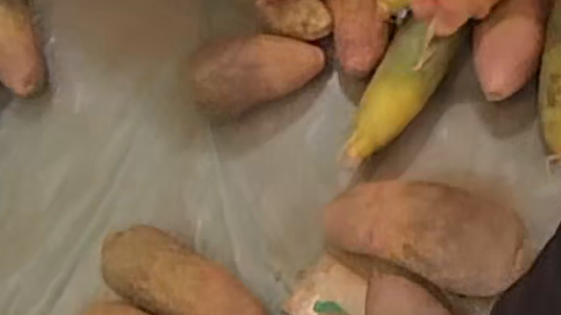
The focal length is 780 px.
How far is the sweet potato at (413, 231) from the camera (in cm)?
65.1
